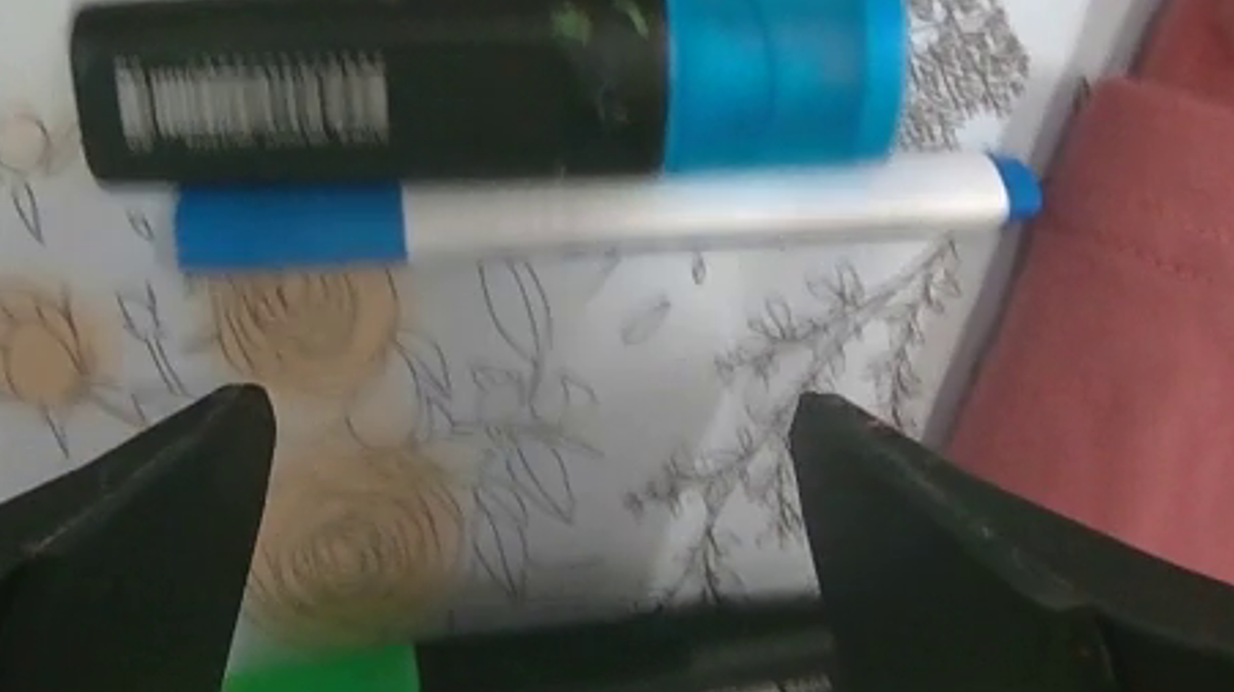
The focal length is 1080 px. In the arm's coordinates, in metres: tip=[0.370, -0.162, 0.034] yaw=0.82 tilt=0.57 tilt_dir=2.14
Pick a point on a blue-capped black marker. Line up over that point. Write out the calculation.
Blue-capped black marker: pixel (600, 75)
Going straight down, the gripper lands at: (514, 368)
Gap right in the image ≈ 0.009 m
Gap up in the image ≈ 0.046 m
Image right, in the arm's axes = (cos(yaw), sin(yaw)) = (cos(0.82), sin(0.82)) = (0.682, 0.731)
Image up, in the arm's axes = (-sin(yaw), cos(yaw)) = (-0.731, 0.682)
Move = gap right · image right + gap up · image up = 0.009 · (0.682, 0.731) + 0.046 · (-0.731, 0.682) = (-0.027, 0.038) m
Target = tip + move = (0.370, -0.162) + (-0.027, 0.038) = (0.343, -0.124) m
Distance to move = √((-0.027)² + 0.038²) = 0.047 m
Lined up before the move (within 0.02 m)? 0.047 ≥ 0.02, so no
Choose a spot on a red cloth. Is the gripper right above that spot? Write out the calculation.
Red cloth: pixel (1208, 381)
Going straight down, the gripper lands at: (514, 368)
Gap right in the image ≈ 0.096 m
Gap up in the image ≈ 0.004 m
Image right, in the arm's axes = (cos(yaw), sin(yaw)) = (cos(0.82), sin(0.82)) = (0.682, 0.731)
Image up, in the arm's axes = (-sin(yaw), cos(yaw)) = (-0.731, 0.682)
Move = gap right · image right + gap up · image up = 0.096 · (0.682, 0.731) + 0.004 · (-0.731, 0.682) = (0.063, 0.073) m
Target = tip + move = (0.370, -0.162) + (0.063, 0.073) = (0.433, -0.089) m
Distance to move = √(0.063² + 0.073²) = 0.096 m
Lined up (within 0.02 m)? 0.096 ≥ 0.02, so no
